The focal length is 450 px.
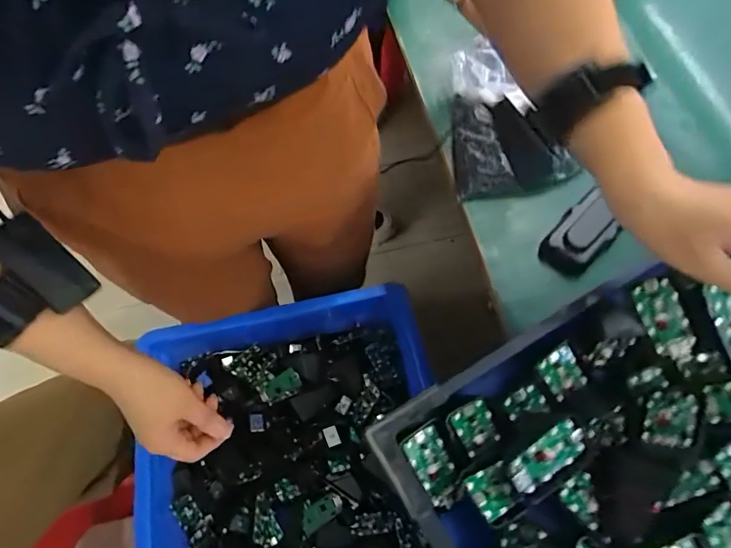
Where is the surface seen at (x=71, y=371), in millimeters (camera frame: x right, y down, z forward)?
(-224, 75, 337)

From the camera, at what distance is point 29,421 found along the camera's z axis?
0.59 meters

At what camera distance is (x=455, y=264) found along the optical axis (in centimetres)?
113.9

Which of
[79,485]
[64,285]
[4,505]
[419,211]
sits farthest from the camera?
[419,211]

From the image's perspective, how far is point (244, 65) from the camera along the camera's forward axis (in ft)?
0.69

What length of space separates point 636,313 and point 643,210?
0.12 metres

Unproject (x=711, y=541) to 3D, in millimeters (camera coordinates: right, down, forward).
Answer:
(249, 193, 331)

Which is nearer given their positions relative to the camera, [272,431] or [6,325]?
[6,325]

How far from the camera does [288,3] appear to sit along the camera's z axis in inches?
7.66

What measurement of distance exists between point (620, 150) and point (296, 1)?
230 mm

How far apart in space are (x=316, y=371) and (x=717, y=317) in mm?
497

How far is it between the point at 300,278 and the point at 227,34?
0.63 meters

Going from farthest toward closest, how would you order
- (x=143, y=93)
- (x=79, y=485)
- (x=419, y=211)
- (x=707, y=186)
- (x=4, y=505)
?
(x=419, y=211) → (x=79, y=485) → (x=4, y=505) → (x=707, y=186) → (x=143, y=93)

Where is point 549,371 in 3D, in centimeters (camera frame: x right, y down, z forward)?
(15.4, 8.2, 38.2)

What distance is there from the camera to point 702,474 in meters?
0.35

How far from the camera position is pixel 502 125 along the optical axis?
359 mm

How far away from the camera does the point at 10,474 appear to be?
0.56 meters

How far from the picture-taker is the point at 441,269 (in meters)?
1.17

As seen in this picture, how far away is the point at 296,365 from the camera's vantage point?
681 mm

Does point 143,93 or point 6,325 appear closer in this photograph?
point 143,93

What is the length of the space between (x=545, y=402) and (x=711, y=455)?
0.396 ft

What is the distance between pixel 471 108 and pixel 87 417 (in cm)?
66.4

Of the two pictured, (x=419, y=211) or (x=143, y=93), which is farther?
(x=419, y=211)
